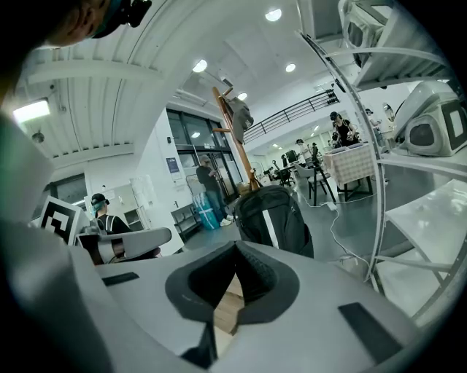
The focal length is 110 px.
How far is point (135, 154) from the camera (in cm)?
199.1
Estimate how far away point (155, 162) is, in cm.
240.4
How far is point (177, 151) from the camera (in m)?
3.200
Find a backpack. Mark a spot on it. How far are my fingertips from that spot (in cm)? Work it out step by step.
Where the fingertips would meet: at (228, 238), depth ≈ 10.7 cm
Backpack: at (273, 216), depth ≈ 42.7 cm
Ahead = object depth − fingertip depth = 42.7 − 10.7 = 32.0 cm
Right of the fingertips ≈ 16.2 cm
Down from the fingertips ≈ 6.8 cm
Total distance = √(ahead² + right² + down²) = √(32.0² + 16.2² + 6.8²) = 36.5 cm
